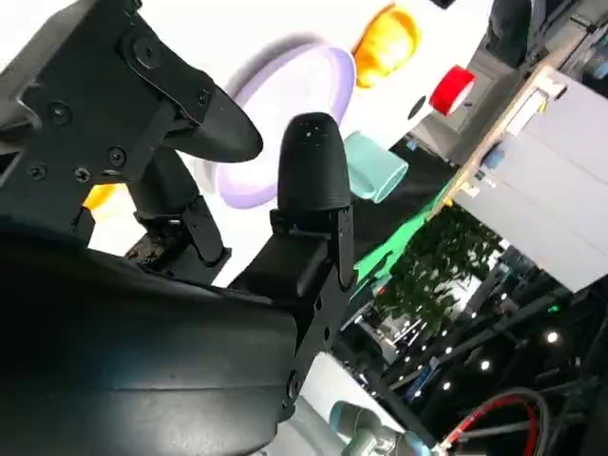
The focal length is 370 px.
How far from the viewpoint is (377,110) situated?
0.597m

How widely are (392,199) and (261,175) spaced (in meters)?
0.756

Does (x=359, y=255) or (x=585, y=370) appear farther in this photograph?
(x=585, y=370)

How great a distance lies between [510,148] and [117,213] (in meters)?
2.408

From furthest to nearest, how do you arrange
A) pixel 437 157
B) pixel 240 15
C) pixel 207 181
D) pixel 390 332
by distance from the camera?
pixel 390 332, pixel 437 157, pixel 207 181, pixel 240 15

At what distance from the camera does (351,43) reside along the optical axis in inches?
15.56

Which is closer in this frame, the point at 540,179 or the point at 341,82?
the point at 341,82

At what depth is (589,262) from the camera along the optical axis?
2.355 m

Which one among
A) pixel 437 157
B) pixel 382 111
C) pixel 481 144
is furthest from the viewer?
pixel 481 144

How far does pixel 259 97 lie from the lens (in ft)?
1.093

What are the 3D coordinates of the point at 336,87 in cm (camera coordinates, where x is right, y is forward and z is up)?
(3.6, 41.2, 16.0)

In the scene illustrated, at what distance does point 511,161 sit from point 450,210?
1.717 meters

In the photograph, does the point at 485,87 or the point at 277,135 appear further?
the point at 485,87

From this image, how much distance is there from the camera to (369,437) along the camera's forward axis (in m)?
1.298

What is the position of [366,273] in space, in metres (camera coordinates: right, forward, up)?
(0.189, 1.140, -0.127)

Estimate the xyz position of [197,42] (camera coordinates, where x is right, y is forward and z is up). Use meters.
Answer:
(-0.073, 0.251, 0.129)

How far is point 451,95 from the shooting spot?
0.747 meters

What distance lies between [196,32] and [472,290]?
488.6cm

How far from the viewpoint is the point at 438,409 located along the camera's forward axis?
5.206 meters

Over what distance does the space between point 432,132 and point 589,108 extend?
2.542 feet

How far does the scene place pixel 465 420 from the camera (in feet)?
15.786

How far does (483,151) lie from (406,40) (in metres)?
1.851

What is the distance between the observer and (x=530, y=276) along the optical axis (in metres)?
4.556
